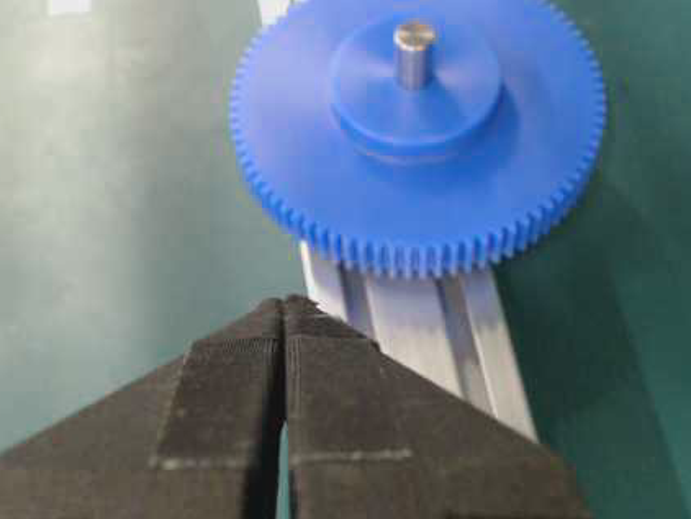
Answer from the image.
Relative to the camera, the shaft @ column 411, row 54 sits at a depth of 31 centimeters.
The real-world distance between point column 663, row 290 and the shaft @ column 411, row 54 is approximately 12 centimeters.
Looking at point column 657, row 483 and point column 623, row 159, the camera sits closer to point column 657, row 483.
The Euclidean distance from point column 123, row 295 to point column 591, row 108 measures 17 centimeters.
